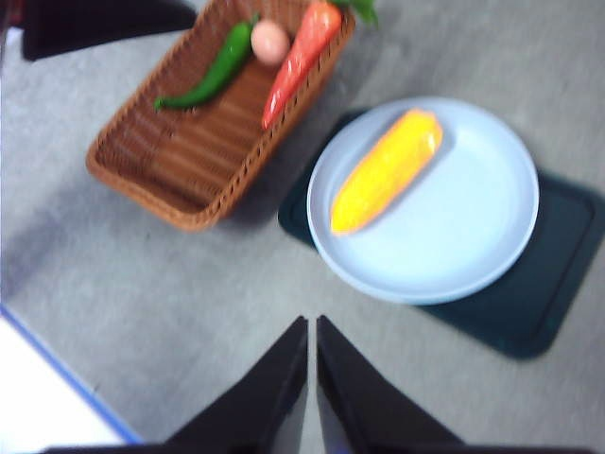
Next, the distance between the surface at (x=291, y=162) and the green pepper at (x=213, y=71). (in centimeters) Just the number.
15.4
Work out how far the green pepper at (x=213, y=71) is from the camera's viewpoint. (in centimeters) Just the number.
51.0
Check: the surface at (x=212, y=408) nearer than 5 cm to camera? Reply YES or NO.
NO
How long would a straight line from the surface at (x=34, y=104) to the surface at (x=212, y=14) be? (in centimeters) Just the number.
31.8
